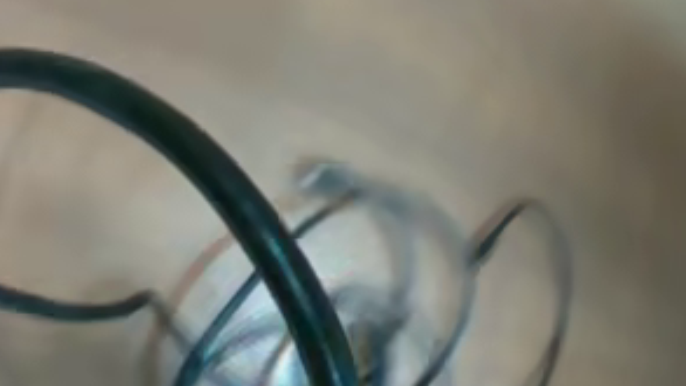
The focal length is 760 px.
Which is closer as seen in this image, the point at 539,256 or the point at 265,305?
the point at 265,305

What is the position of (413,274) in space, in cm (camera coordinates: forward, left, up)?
(50.3, -4.7, -5.5)

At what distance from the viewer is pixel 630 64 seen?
2.386 feet

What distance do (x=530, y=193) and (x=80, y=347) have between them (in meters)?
0.38

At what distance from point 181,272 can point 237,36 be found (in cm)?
12.7

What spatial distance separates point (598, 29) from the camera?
678mm

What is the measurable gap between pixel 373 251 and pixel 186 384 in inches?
5.87

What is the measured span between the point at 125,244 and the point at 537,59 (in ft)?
1.26

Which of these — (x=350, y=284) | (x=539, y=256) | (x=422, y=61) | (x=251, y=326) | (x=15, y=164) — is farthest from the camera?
(x=539, y=256)

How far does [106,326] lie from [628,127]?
0.55m

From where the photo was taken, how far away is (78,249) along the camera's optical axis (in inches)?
13.45

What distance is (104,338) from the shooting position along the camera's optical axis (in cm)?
35.0

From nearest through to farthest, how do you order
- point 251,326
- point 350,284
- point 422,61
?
point 251,326
point 350,284
point 422,61

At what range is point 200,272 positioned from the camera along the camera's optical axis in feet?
1.27

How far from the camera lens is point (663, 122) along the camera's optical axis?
0.78 m

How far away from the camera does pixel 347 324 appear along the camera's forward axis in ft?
1.51

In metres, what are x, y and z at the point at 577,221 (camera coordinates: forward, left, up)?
(0.653, -0.202, -0.025)

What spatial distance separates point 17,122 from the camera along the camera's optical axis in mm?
324

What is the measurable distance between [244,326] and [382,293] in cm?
10.9

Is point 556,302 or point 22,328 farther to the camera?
point 556,302

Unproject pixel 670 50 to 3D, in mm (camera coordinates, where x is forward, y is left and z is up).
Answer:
(787, -342, 149)

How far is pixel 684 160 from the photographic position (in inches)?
32.23

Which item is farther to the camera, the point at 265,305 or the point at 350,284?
the point at 350,284
